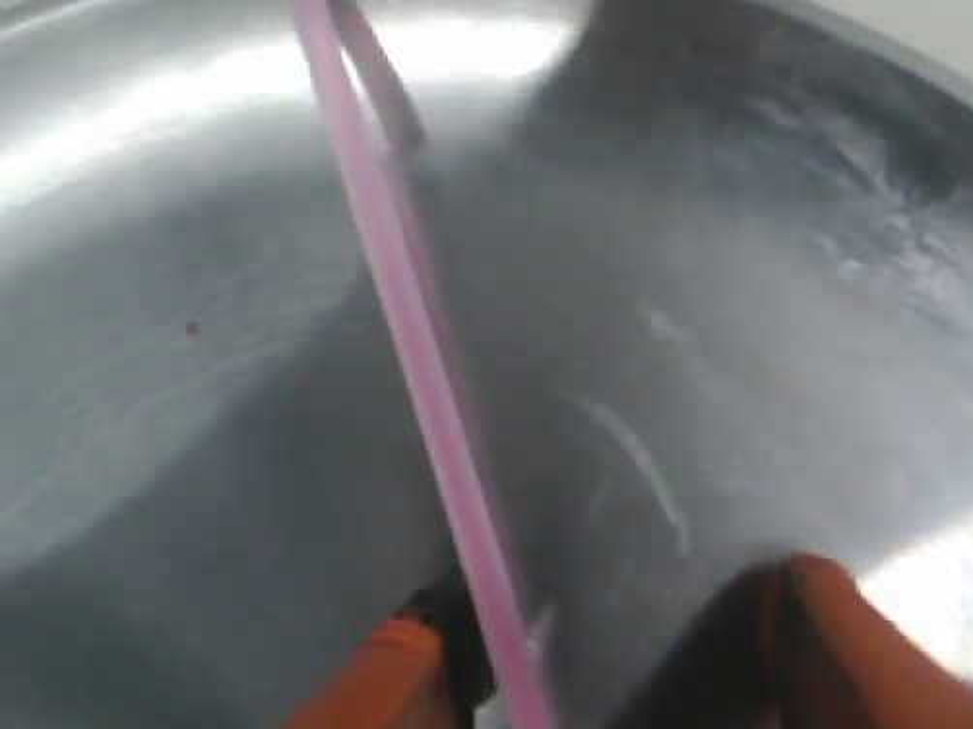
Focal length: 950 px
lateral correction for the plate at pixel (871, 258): right
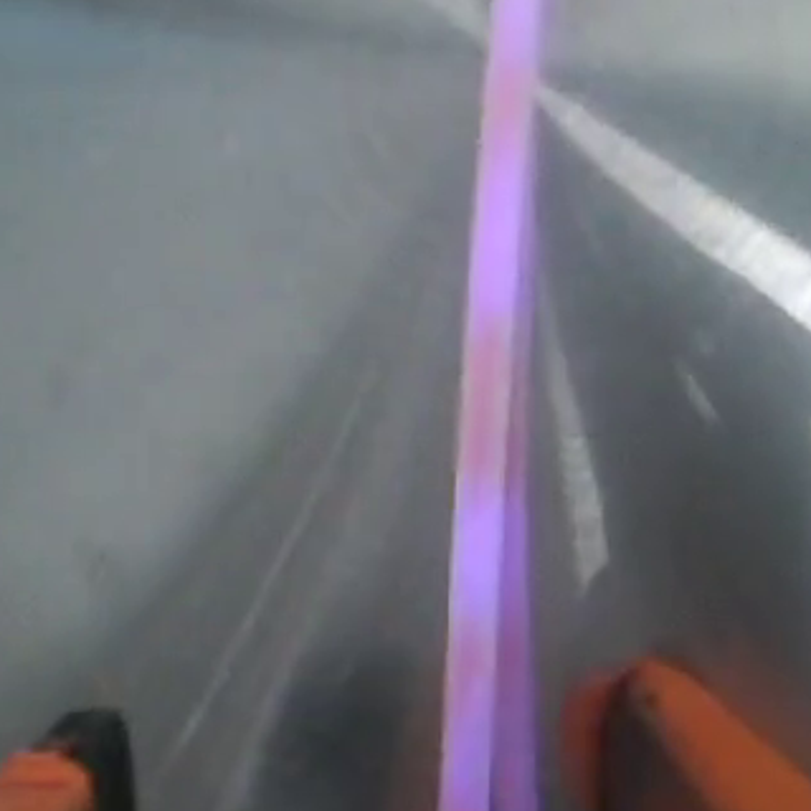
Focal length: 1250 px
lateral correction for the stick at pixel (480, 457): right
